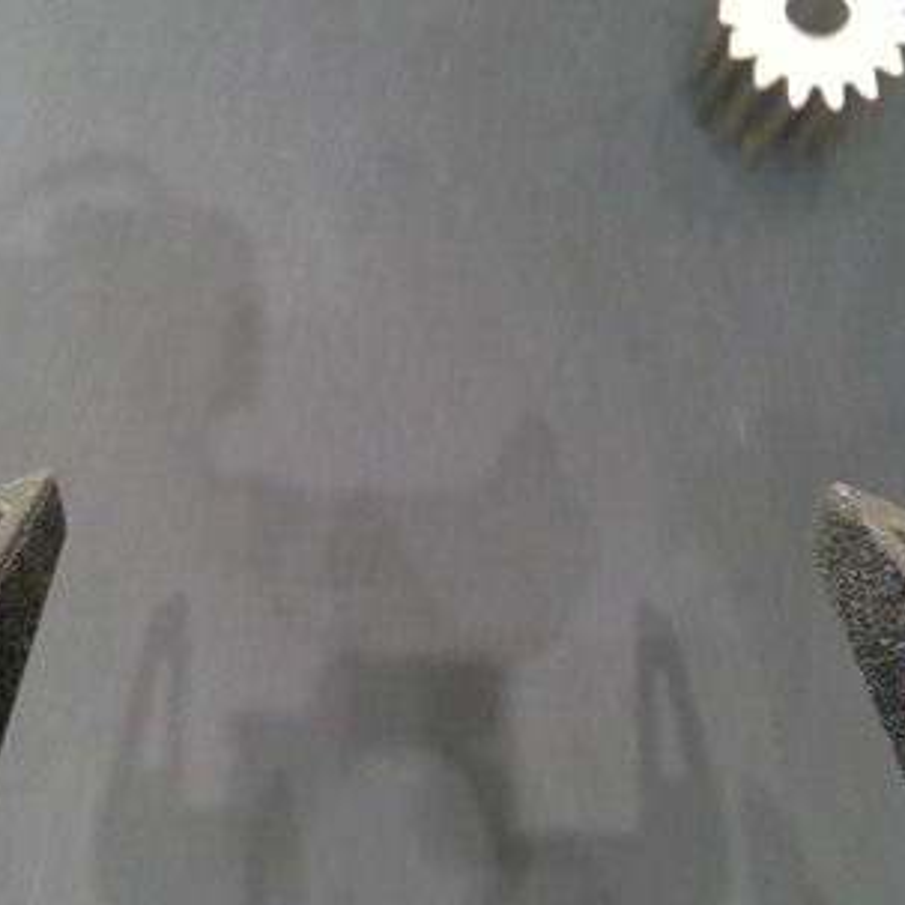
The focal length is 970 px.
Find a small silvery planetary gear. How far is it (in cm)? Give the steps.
Pixel: (798, 55)
Endpoints: (697, 79), (876, 79)
Apparent size = 876 - 697 = 179 px
True size ~ 3.9 cm
Depth = focal length * true size / apparent size = 970 * 3.9 / 179 = 21.1 cm
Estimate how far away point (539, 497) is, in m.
0.218
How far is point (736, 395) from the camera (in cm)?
22.3
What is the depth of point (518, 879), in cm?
20.8
